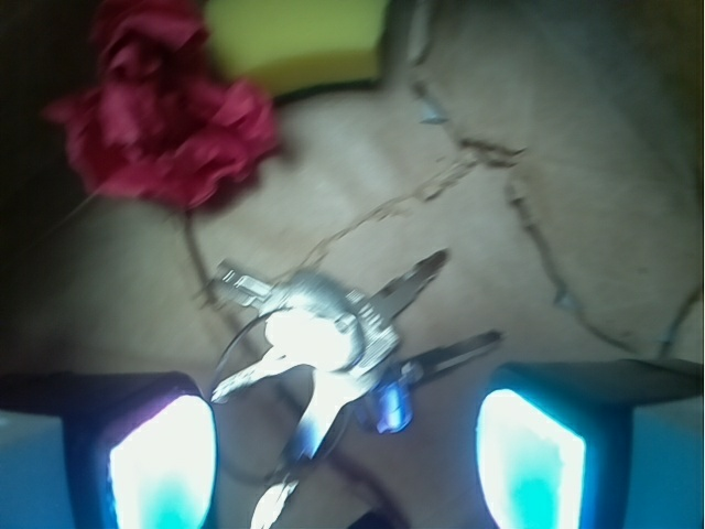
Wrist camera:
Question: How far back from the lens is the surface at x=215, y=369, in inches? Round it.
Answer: 5 inches

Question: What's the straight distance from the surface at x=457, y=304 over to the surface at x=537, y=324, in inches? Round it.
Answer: 1 inch

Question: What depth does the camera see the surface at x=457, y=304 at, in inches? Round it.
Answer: 5 inches

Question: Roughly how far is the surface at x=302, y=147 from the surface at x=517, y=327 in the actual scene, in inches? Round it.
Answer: 4 inches

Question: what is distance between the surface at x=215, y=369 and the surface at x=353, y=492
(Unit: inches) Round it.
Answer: 2 inches

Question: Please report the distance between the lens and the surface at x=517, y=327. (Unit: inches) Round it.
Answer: 5 inches

